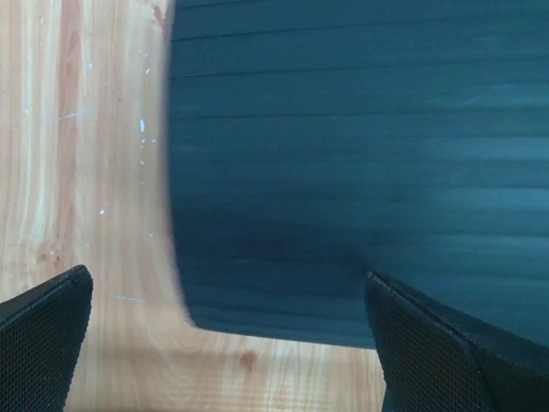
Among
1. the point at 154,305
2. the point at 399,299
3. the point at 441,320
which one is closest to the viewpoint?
the point at 441,320

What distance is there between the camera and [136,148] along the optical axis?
1.064ft

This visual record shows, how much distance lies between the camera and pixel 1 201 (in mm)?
319

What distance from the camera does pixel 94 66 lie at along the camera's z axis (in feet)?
1.022

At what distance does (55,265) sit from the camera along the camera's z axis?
33.1 centimetres

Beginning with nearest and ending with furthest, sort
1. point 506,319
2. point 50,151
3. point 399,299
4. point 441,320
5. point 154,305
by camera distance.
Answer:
point 441,320 → point 399,299 → point 506,319 → point 50,151 → point 154,305

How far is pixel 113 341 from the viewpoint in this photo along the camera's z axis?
0.346 m

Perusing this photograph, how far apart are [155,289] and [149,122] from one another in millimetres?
127

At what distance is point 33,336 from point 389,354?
9.2 cm

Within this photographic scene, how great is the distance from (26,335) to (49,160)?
0.256 meters

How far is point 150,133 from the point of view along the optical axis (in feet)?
1.062

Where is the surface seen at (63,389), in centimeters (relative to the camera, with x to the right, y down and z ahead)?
(-5.7, 5.0, 11.7)

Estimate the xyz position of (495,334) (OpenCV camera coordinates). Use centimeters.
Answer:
(4.4, 2.6, 9.6)

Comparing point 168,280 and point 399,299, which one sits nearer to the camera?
point 399,299

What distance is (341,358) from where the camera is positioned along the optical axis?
0.369 m

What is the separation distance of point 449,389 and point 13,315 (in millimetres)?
92

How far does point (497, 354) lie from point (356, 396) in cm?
32.4

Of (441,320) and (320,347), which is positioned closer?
(441,320)

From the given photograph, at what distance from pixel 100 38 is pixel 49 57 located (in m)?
0.039

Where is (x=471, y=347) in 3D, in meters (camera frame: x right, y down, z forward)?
(0.036, 0.026, 0.087)

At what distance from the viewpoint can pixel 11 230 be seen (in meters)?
0.323

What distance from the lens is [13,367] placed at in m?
0.089

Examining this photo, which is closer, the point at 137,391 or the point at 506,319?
the point at 506,319
